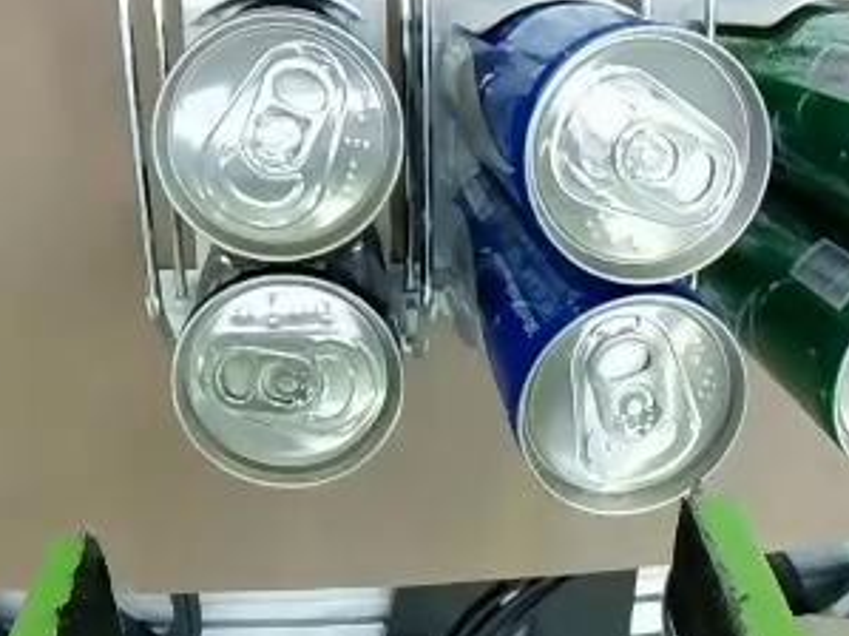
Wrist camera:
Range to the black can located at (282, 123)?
20.7 cm
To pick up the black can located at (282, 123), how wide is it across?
5.1 cm
